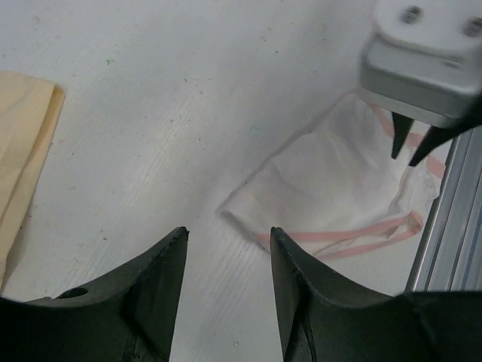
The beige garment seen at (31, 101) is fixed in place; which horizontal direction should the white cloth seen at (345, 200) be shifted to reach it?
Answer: left
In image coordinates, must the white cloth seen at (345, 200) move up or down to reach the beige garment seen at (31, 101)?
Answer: up
